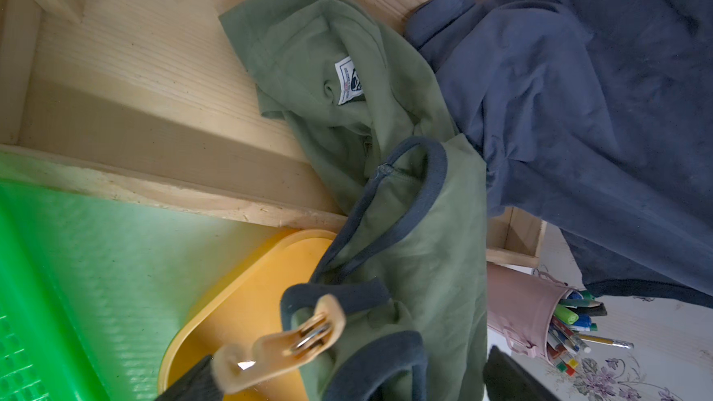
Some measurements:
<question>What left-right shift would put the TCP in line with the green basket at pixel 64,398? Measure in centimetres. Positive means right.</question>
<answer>-13.3</answer>
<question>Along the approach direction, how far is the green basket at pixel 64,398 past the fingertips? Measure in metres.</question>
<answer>0.013</answer>
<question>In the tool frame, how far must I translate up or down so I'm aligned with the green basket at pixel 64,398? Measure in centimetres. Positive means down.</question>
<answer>3.8</answer>
